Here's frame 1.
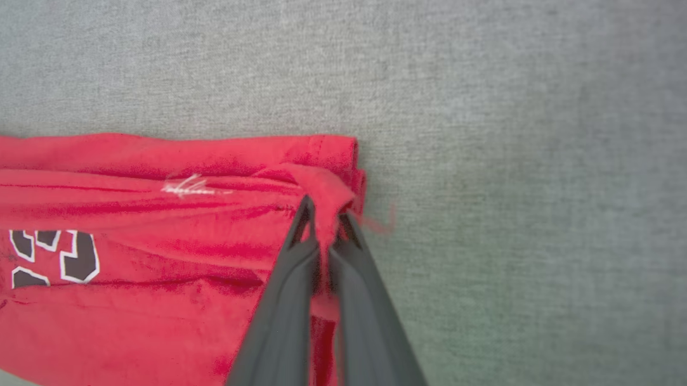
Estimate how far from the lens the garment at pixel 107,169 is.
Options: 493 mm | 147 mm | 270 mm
147 mm
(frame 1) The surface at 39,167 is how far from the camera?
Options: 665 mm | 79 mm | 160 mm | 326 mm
160 mm
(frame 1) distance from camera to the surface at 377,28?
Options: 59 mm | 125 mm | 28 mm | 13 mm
125 mm
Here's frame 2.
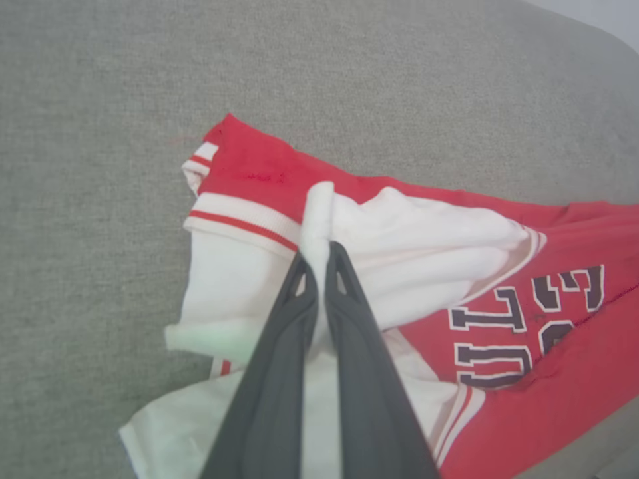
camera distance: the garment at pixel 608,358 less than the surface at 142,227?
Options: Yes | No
No
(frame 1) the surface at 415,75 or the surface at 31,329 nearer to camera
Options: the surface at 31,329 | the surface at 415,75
the surface at 415,75
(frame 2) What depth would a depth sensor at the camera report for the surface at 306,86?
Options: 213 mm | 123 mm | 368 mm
213 mm
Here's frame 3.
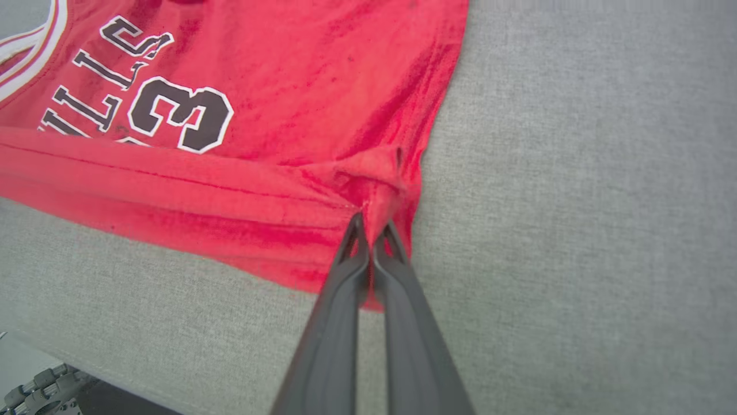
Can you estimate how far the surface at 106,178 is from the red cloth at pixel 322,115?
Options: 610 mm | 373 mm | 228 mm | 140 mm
140 mm
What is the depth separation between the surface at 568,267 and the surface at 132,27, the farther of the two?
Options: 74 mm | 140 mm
74 mm
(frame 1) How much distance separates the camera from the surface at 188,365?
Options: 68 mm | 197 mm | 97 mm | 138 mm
138 mm
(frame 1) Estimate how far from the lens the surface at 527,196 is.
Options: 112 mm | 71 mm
112 mm
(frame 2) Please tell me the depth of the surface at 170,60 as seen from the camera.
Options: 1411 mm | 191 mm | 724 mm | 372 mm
191 mm
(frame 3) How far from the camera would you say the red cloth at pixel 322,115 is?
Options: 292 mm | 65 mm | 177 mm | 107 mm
177 mm
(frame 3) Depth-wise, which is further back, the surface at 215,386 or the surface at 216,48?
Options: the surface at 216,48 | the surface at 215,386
the surface at 216,48
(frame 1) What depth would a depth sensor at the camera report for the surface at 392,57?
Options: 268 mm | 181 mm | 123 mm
123 mm
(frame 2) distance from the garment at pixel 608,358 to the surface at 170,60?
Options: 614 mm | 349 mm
349 mm
